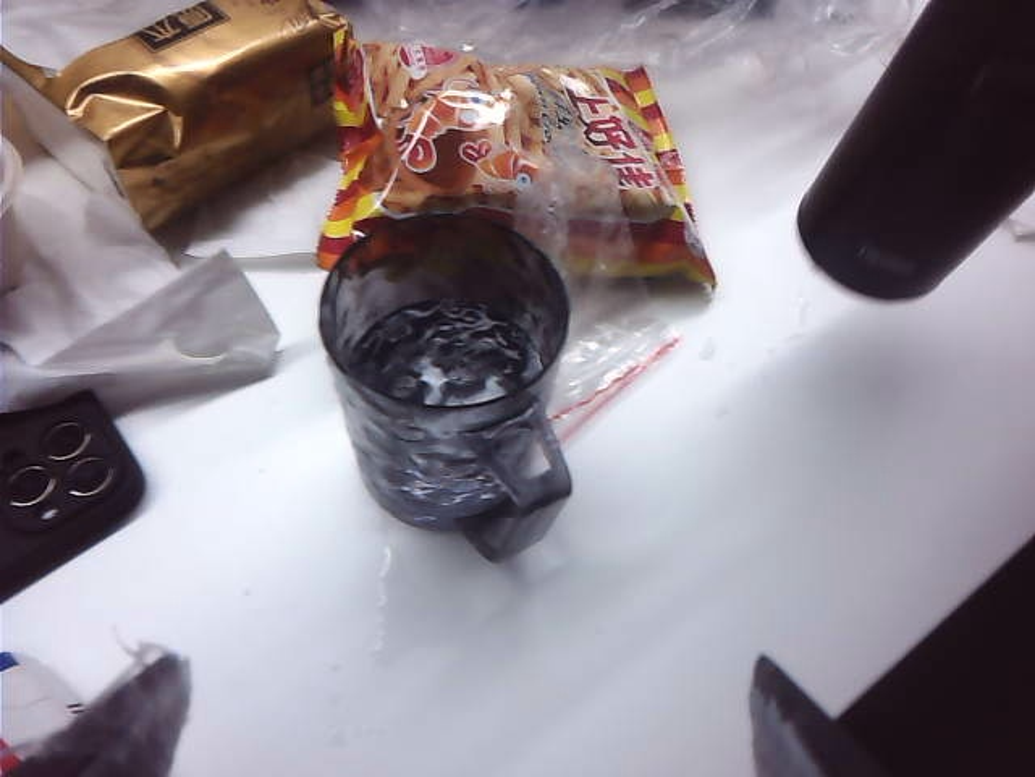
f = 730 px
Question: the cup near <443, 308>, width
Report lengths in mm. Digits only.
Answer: 62

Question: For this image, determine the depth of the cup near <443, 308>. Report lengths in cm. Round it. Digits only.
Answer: 27

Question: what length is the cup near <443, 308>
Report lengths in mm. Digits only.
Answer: 116

